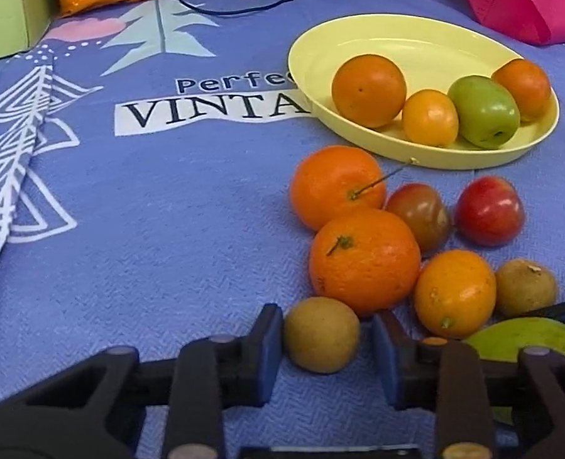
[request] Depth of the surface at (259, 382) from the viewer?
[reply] around 110 mm
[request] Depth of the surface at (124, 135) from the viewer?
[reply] around 254 mm
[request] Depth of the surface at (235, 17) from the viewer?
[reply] around 380 mm
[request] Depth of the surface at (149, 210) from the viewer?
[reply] around 214 mm
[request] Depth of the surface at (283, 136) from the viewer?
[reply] around 259 mm
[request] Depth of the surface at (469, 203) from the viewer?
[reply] around 191 mm
